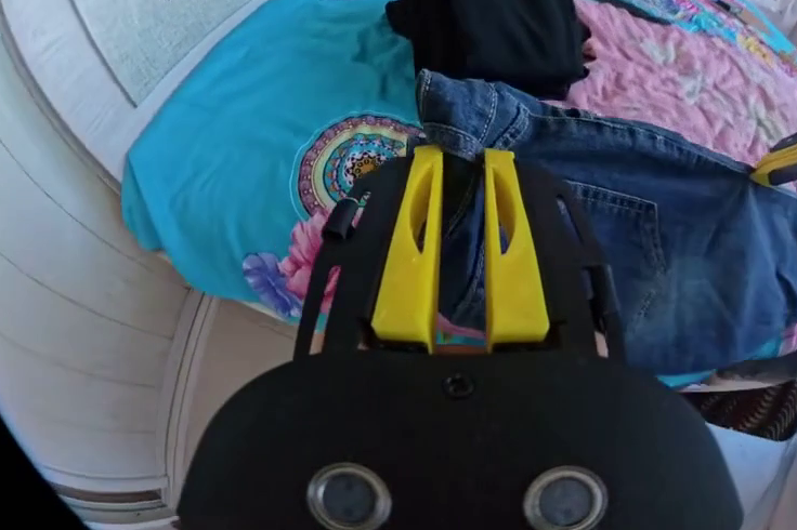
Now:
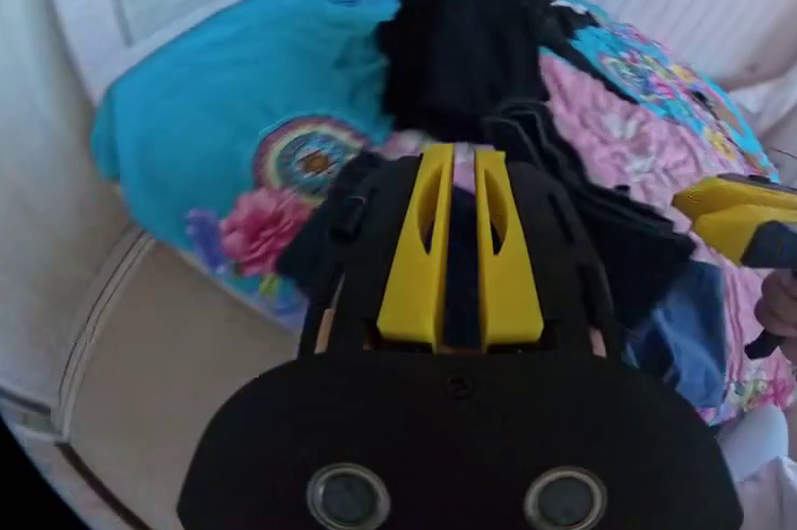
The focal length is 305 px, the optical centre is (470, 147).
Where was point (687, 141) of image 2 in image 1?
[726, 52]
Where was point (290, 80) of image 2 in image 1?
[313, 89]
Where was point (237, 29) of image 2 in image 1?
[242, 55]
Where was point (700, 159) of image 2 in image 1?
[743, 68]
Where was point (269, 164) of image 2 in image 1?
[316, 185]
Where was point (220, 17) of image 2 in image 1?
[220, 49]
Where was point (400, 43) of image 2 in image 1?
[415, 20]
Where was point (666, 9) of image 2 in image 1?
out of view
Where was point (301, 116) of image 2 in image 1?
[335, 123]
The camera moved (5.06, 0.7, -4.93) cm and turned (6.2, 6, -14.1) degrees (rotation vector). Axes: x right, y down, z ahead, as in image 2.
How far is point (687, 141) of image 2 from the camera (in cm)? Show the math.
Match in image 1: (726, 52)
Lens distortion: too large to triangulate
Depth by eye ~ 109.5 cm
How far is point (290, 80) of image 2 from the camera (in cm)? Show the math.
Match in image 1: (313, 89)
Lens distortion: too large to triangulate
Depth by eye ~ 60.7 cm
